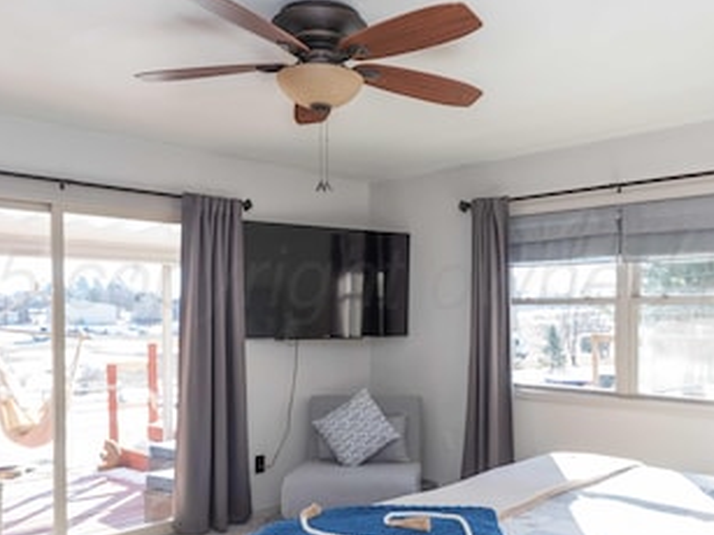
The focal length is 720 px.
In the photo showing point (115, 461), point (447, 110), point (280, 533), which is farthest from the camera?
point (115, 461)

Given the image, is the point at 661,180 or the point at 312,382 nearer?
the point at 661,180

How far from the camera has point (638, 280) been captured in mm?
4149

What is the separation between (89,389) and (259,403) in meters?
1.13

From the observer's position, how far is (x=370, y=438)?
4.60m

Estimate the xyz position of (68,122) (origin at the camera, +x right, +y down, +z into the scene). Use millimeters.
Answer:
(-1535, -774, 3939)

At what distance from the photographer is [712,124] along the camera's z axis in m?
3.78

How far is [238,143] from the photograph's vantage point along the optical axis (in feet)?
14.4

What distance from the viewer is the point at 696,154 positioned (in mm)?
3845

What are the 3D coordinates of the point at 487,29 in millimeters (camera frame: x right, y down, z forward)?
(472, -856, 2596)

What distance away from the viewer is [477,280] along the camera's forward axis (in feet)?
15.5

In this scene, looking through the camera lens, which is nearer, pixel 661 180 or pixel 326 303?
pixel 661 180

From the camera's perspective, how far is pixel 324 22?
2.36 meters

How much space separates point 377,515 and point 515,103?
2095mm

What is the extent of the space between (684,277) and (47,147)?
11.7 ft

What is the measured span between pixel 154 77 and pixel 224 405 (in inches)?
98.3

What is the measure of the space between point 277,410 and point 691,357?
2681 mm

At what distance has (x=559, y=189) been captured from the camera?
14.6 feet

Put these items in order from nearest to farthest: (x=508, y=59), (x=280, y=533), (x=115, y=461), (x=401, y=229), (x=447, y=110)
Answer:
1. (x=280, y=533)
2. (x=508, y=59)
3. (x=447, y=110)
4. (x=115, y=461)
5. (x=401, y=229)

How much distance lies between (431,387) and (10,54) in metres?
3.40

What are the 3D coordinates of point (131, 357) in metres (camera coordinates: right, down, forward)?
(-1.37, 0.55, 4.44)

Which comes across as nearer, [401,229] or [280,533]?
[280,533]

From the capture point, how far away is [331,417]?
471cm
